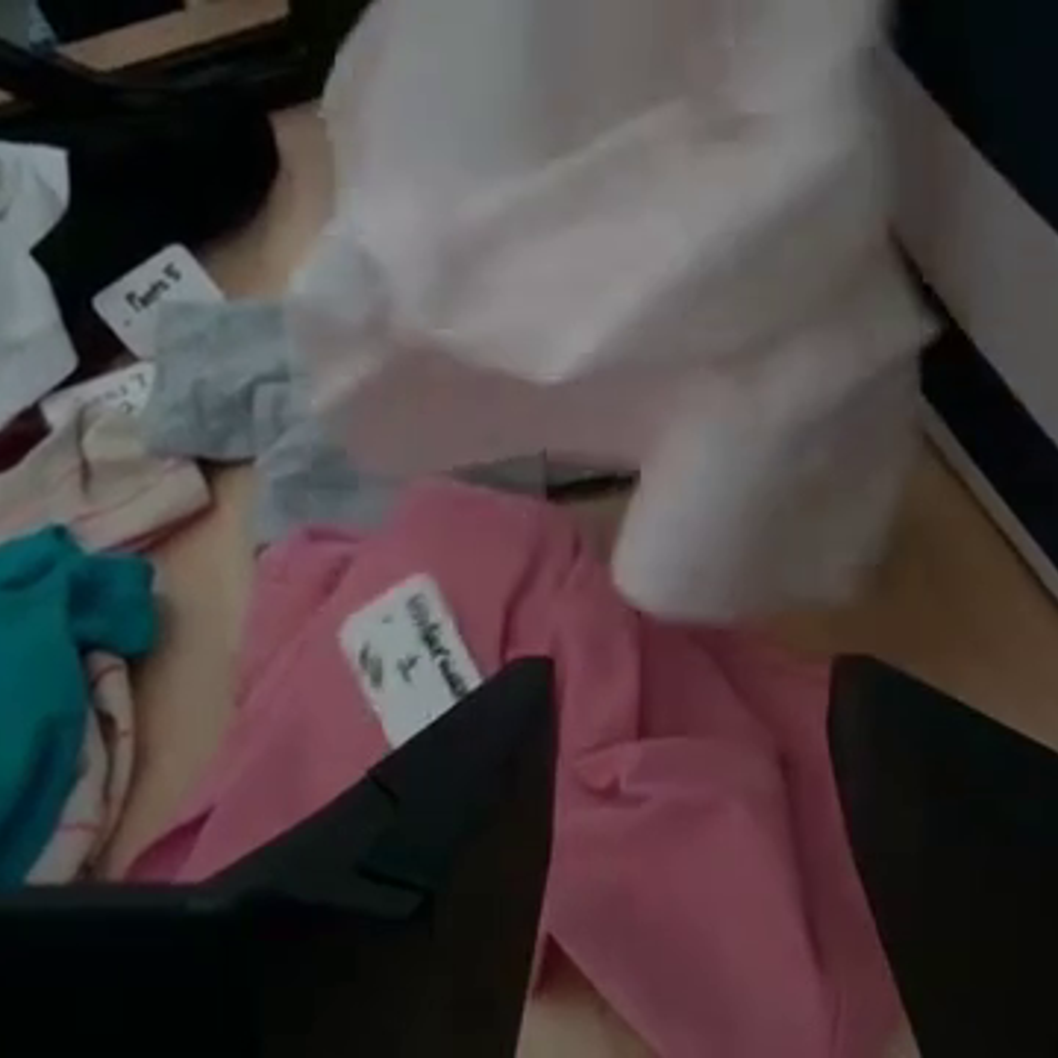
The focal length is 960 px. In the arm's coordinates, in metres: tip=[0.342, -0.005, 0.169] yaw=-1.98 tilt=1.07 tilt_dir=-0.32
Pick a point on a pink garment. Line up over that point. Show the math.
Pink garment: at (706, 921)
Spot straight below the gripper: (741, 1010)
Error right in the picture ~ -0.006 m
Error up in the picture ~ 0.019 m
Picture right, in the arm's axes = (cos(yaw), sin(yaw)) = (cos(-1.98), sin(-1.98)) = (-0.398, -0.917)
Picture up, in the arm's axes = (-sin(yaw), cos(yaw)) = (0.917, -0.398)
Move = error right * picture right + error up * picture up = -0.006 * (-0.398, -0.917) + 0.019 * (0.917, -0.398) = (0.020, -0.002) m
New position = tip + move = (0.342, -0.005) + (0.020, -0.002) = (0.362, -0.007) m
Length of the move = sqrt(0.020**2 + (-0.002)**2) = 0.02010 m
Lined up before moving (within 0.02 m)? 0.02010 >= 0.02, so no
